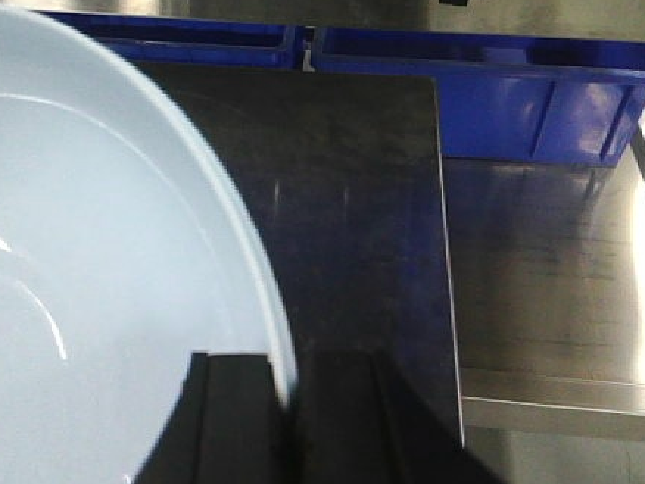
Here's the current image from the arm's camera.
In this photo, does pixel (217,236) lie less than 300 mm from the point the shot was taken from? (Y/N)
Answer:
Y
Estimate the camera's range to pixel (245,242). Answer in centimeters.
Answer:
12.6 cm
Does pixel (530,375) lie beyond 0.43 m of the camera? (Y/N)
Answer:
Y
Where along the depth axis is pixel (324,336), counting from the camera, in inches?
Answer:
14.4 in
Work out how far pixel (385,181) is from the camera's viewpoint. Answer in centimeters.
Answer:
45.3 cm
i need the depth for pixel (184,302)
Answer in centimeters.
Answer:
14.8 cm
